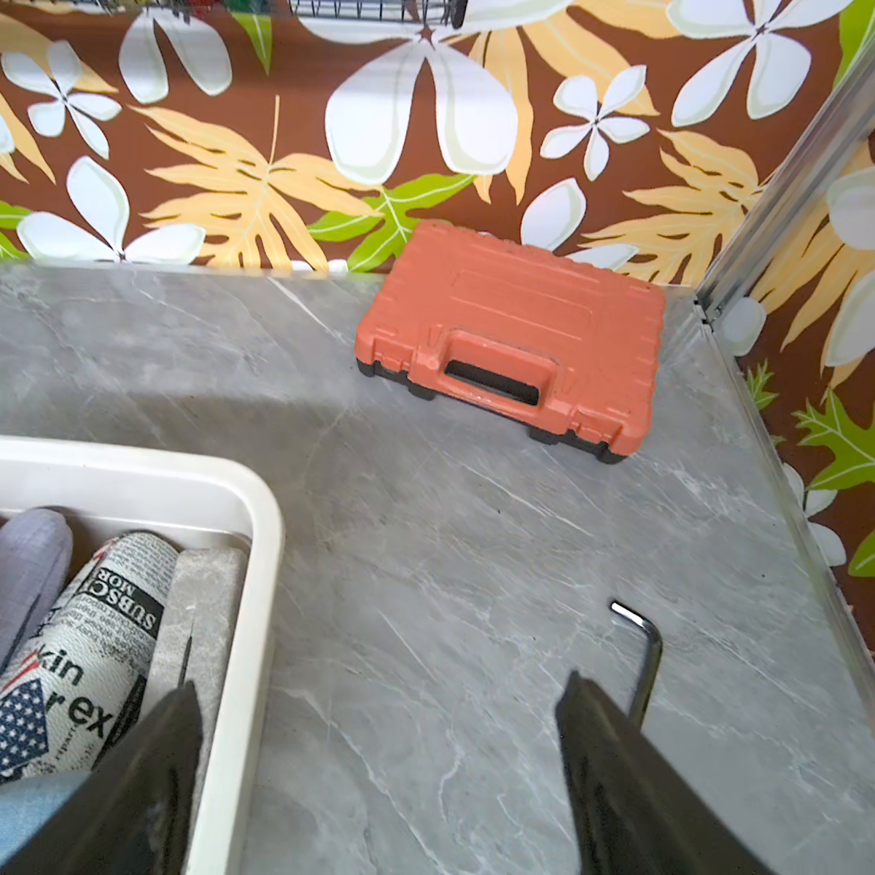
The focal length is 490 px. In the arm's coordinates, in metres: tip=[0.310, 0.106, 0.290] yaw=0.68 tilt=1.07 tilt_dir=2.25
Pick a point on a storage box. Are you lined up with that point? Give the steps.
Storage box: pixel (197, 499)
Where the gripper would land if lowered vertically: (362, 775)
Error right in the image ≈ -0.093 m
Error up in the image ≈ 0.112 m
Image right, in the arm's axes = (cos(yaw), sin(yaw)) = (cos(0.68), sin(0.68)) = (0.778, 0.629)
Image up, in the arm's axes = (-sin(yaw), cos(yaw)) = (-0.629, 0.778)
Move = error right * image right + error up * image up = -0.093 * (0.778, 0.629) + 0.112 * (-0.629, 0.778) = (-0.143, 0.029) m
New position = tip + move = (0.310, 0.106) + (-0.143, 0.029) = (0.167, 0.135) m
Length of the move = sqrt((-0.143)^2 + 0.029^2) = 0.146 m
Lined up (within 0.02 m)? 0.146 >= 0.02, so no
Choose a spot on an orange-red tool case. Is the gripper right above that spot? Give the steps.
Orange-red tool case: pixel (503, 326)
Where the gripper would land if lowered vertically: (362, 775)
Error right in the image ≈ 0.126 m
Error up in the image ≈ 0.330 m
Image right, in the arm's axes = (cos(yaw), sin(yaw)) = (cos(0.68), sin(0.68)) = (0.778, 0.629)
Image up, in the arm's axes = (-sin(yaw), cos(yaw)) = (-0.629, 0.778)
Move = error right * image right + error up * image up = 0.126 * (0.778, 0.629) + 0.330 * (-0.629, 0.778) = (-0.110, 0.336) m
New position = tip + move = (0.310, 0.106) + (-0.110, 0.336) = (0.200, 0.442) m
Length of the move = sqrt((-0.110)^2 + 0.336^2) = 0.354 m
Lined up (within 0.02 m)? 0.354 >= 0.02, so no
